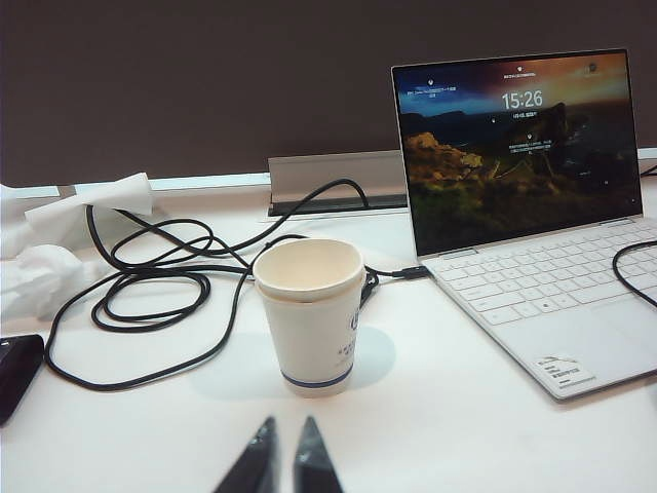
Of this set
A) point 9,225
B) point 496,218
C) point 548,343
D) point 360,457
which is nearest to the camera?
point 360,457

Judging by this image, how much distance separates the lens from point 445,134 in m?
0.48

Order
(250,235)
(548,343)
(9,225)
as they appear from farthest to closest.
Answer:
1. (9,225)
2. (250,235)
3. (548,343)

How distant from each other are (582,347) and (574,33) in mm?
509

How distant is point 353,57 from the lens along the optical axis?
0.65m

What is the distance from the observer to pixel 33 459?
11.35 inches

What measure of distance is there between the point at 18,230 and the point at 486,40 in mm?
658

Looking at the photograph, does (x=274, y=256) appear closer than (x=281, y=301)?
No

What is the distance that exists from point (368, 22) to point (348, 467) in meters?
0.56

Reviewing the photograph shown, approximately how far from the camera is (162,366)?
36.2cm

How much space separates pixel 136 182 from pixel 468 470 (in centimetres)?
47.5

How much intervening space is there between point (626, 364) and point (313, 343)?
0.23 m

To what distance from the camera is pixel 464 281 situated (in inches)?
17.29

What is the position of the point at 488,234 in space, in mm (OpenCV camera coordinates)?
(163, -14, 505)

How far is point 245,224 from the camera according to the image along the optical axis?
1.978 ft

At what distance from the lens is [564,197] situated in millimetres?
527

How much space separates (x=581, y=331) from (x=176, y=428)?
0.31 m

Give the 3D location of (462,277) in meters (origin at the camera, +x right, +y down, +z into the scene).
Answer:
(0.119, 0.029, 0.445)

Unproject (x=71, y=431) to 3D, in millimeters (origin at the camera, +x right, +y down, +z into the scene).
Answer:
(-175, 121, 308)

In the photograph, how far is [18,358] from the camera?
34.4 cm

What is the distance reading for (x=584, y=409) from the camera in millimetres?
307

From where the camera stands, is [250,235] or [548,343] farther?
[250,235]

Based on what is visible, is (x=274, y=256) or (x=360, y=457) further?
(x=274, y=256)
